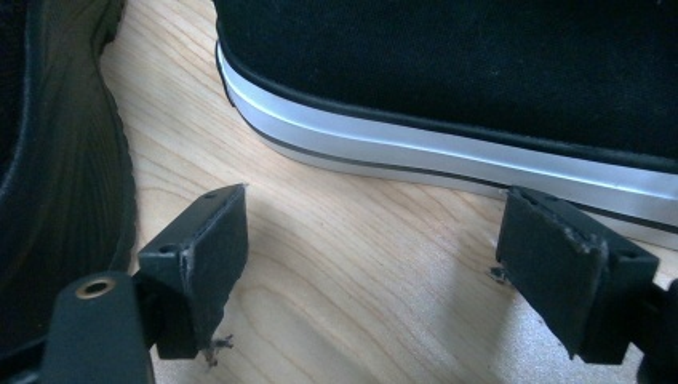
At what distance from the camera does the surface at [291, 268] appear?
About 101 mm

If I'm looking through this camera, how far away is the surface at [619, 360]?
About 63 mm

Quick check: how far is the surface at [448, 213] from the surface at [136, 69]?
About 134 mm

distance camera the surface at [430, 319]
About 94 mm

Roughly how far is the surface at [291, 268] from the surface at [255, 103] in the actual scene?
About 48 mm

How far is it from the surface at [430, 319] over to the surface at [619, 360]?
About 40 mm

how much further back is the surface at [136, 69] compared to the surface at [411, 352]
About 52 mm

Checking: how far is the surface at [255, 103] from my camera right now?
About 98 mm

